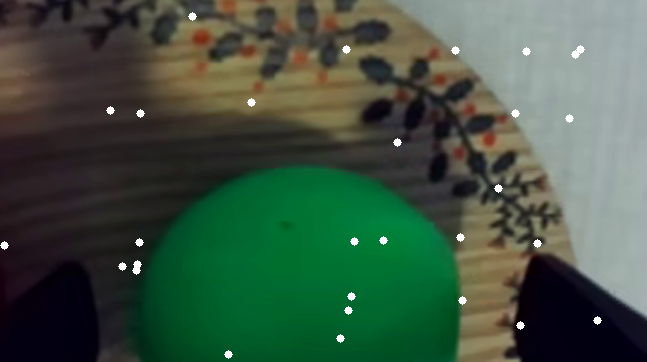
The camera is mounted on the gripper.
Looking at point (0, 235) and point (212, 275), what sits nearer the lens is point (212, 275).
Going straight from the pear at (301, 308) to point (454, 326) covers 0.031 m.
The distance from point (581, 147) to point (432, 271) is 0.107 m.
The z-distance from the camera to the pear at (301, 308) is 0.108 m.
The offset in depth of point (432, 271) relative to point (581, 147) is -0.081 m.
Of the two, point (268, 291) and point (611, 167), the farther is point (611, 167).
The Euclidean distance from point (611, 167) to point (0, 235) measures 0.190 m.
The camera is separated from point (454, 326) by 0.118 m.
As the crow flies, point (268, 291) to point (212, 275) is 0.011 m.
